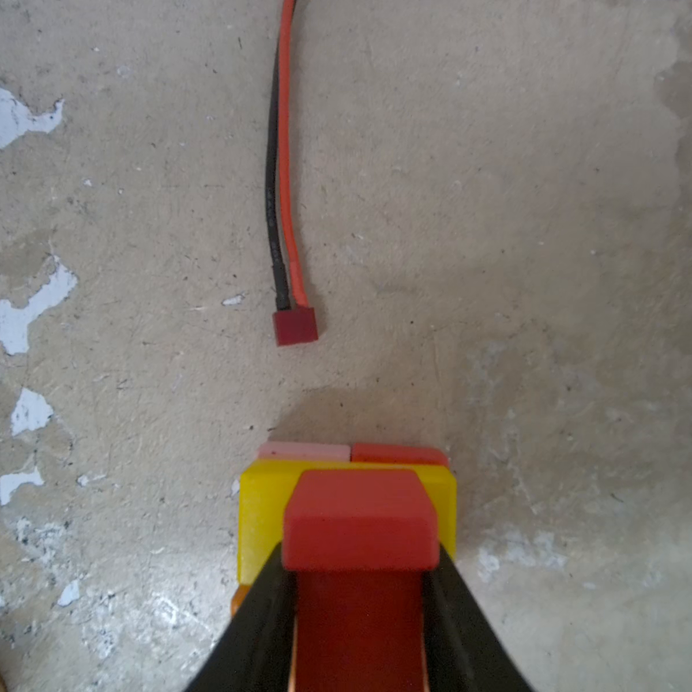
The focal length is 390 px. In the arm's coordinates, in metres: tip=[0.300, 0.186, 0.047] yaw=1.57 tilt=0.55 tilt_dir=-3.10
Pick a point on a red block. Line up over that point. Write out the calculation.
Red block: at (359, 518)
Where the gripper would land: (350, 566)
Gap right in the picture ≈ 0.003 m
Gap up in the picture ≈ 0.018 m
Picture right, in the arm's axes = (cos(yaw), sin(yaw)) = (cos(1.57), sin(1.57)) = (0.001, 1.000)
Picture up, in the arm's axes = (-sin(yaw), cos(yaw)) = (-1.000, 0.001)
Move = gap right × picture right + gap up × picture up = 0.003 × (0.001, 1.000) + 0.018 × (-1.000, 0.001) = (-0.018, 0.003) m
Target = tip + move = (0.300, 0.186) + (-0.018, 0.003) = (0.282, 0.189) m
Length of the move = √((-0.018)² + 0.003²) = 0.018 m
Lined up already (within 0.02 m)? 0.018 < 0.02, so yes
